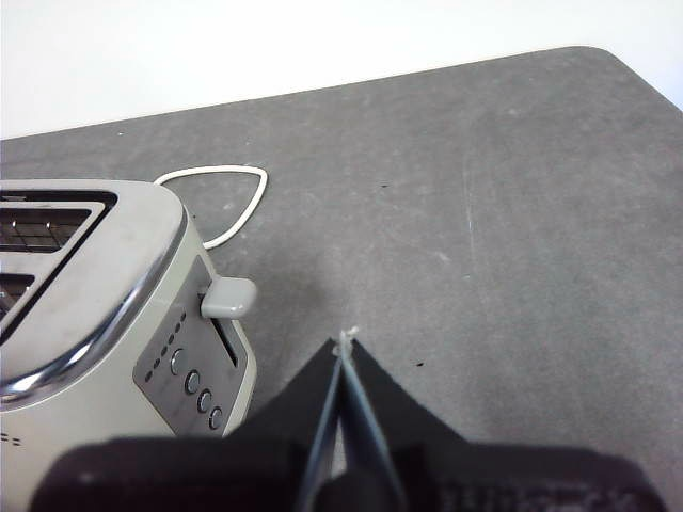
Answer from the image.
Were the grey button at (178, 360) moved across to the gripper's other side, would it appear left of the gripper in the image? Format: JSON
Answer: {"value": "no"}
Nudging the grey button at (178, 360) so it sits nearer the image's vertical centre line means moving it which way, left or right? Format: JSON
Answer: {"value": "right"}
